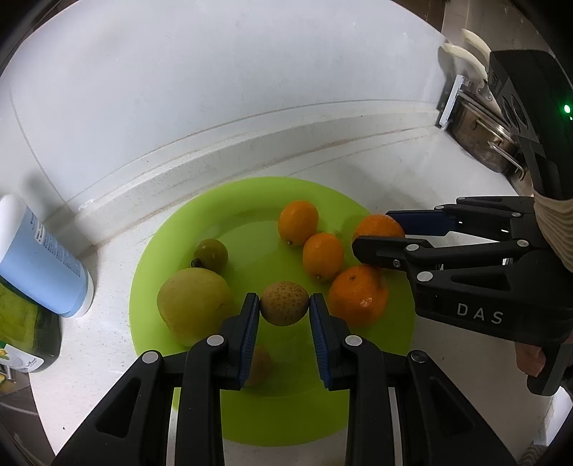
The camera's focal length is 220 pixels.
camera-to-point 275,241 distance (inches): 7.4
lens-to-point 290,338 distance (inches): 5.7
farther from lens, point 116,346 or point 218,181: point 218,181
